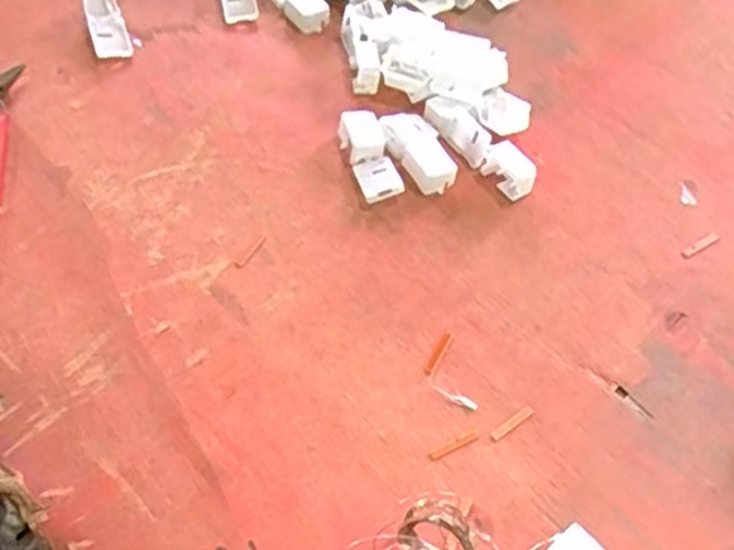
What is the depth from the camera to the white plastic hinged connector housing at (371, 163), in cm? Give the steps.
Opposite edges: (350, 111), (385, 200)
Actual size across the line of sight ≈ 4.8 cm
Apparent size = √((385 - 350)² + (200 - 111)²) = 96 px
Focal length ≈ 770 px
Depth = focal length × actual size / apparent size = 770 × 4.8 / 96 = 38.5 cm
